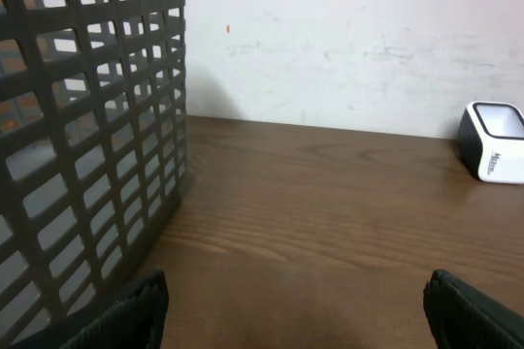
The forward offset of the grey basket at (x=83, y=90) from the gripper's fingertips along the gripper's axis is 123 mm.
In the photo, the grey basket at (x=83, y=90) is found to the left of the gripper.
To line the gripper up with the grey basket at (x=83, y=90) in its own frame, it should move 129 mm left and 35 mm up.
